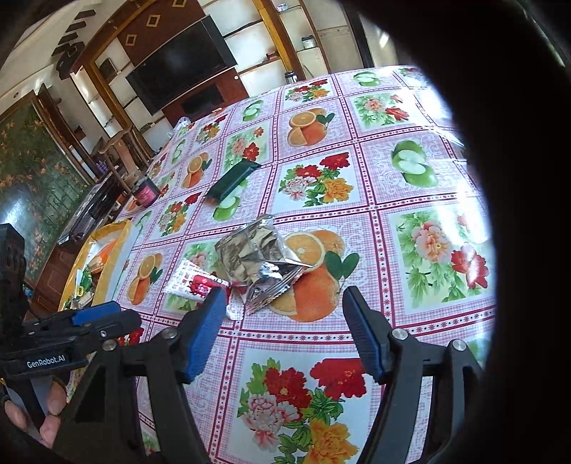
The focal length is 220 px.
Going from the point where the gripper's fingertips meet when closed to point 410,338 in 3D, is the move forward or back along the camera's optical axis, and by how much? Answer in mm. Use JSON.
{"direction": "back", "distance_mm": 62}

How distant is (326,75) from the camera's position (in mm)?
389

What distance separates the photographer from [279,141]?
0.33 m

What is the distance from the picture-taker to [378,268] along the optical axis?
164 mm

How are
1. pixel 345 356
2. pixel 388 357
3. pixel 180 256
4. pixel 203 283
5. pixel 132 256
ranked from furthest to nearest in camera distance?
pixel 132 256 > pixel 180 256 > pixel 203 283 > pixel 345 356 > pixel 388 357

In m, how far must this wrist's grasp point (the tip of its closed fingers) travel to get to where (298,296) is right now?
0.05

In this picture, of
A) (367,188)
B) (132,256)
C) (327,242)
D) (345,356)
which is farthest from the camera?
(132,256)

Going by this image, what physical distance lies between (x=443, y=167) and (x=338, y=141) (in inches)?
5.82

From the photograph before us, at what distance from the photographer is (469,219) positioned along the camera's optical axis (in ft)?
0.49

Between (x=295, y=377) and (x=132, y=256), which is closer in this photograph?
(x=295, y=377)

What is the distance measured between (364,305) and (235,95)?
100.18 inches

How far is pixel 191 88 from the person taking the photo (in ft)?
6.09

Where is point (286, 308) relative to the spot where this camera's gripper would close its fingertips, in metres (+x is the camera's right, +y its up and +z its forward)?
(0.002, -0.022, 0.043)

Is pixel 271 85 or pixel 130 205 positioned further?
pixel 271 85

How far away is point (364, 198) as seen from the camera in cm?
21.4

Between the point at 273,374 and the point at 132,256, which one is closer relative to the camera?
the point at 273,374

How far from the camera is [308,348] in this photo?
0.14 metres

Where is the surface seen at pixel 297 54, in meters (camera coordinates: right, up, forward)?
(0.141, 1.729, 1.574)

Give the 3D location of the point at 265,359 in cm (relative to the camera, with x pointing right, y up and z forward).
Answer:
(-1.4, -9.5, 15.0)

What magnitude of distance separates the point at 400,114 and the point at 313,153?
149 mm

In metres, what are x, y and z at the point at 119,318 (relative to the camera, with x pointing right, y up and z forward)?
(-0.121, -0.061, 0.120)

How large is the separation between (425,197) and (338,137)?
0.15 meters

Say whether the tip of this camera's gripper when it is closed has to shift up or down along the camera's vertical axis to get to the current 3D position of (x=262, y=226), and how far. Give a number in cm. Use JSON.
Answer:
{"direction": "up", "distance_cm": 4.6}

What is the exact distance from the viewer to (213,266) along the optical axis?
234mm

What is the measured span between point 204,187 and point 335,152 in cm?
23.4

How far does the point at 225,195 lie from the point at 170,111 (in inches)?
104.45

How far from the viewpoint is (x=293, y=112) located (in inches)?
13.68
